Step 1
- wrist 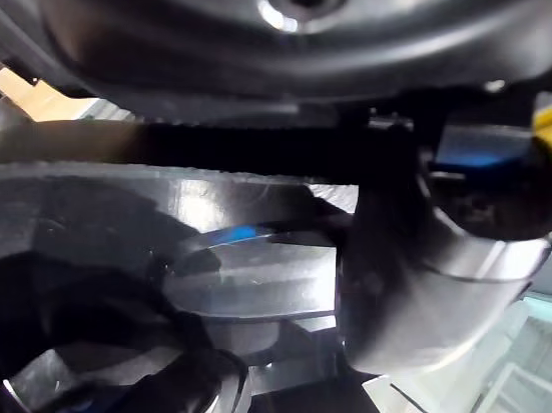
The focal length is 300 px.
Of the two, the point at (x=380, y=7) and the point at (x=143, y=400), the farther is the point at (x=143, y=400).
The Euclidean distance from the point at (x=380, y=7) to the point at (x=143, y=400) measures 100 millimetres.
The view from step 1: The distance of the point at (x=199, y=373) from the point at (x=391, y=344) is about 57 millimetres.
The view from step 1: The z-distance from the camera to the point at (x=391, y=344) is 74 millimetres.
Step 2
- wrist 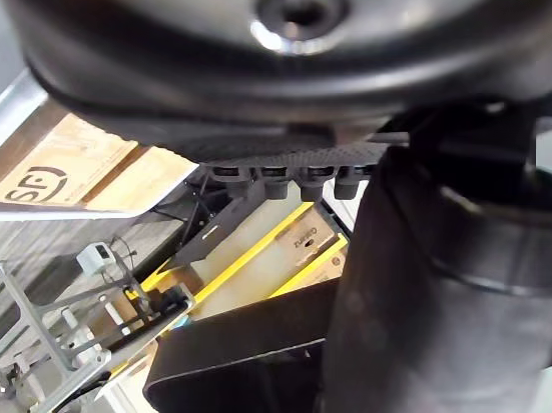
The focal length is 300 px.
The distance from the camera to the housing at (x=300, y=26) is 44 millimetres.
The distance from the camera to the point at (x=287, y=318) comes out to 156 millimetres.
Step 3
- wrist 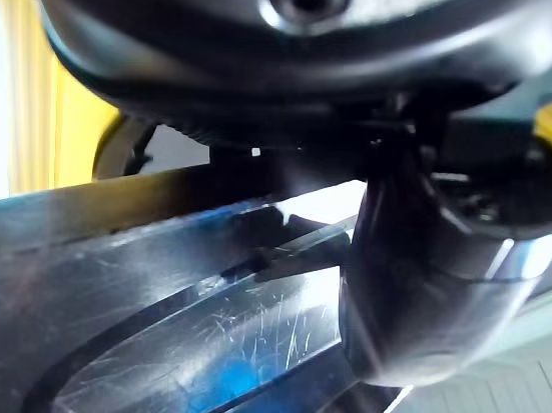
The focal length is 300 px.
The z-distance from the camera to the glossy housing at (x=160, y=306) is 85 millimetres.
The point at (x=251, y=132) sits 66 millimetres from the camera.
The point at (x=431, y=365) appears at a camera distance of 68 millimetres.
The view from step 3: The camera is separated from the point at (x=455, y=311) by 57 millimetres.
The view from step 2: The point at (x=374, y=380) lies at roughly 58 millimetres from the camera.
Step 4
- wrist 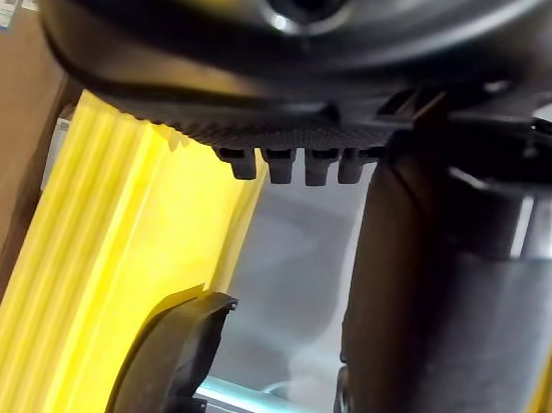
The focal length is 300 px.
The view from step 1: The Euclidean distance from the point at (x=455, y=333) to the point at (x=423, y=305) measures 10 millimetres.
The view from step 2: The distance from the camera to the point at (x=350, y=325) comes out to 63 millimetres.
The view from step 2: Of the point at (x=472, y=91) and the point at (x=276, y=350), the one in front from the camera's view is the point at (x=472, y=91).
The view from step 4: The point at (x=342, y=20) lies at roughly 43 millimetres from the camera.
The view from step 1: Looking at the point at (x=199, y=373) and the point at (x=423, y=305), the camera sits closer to the point at (x=423, y=305).
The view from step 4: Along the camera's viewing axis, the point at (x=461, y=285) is 43 millimetres out.
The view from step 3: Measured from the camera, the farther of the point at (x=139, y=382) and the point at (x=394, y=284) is the point at (x=139, y=382).
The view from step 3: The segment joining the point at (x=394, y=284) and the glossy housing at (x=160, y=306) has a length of 63 millimetres.
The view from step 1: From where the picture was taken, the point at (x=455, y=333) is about 62 millimetres away.
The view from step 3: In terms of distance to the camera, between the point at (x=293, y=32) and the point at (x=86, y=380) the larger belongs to the point at (x=86, y=380).
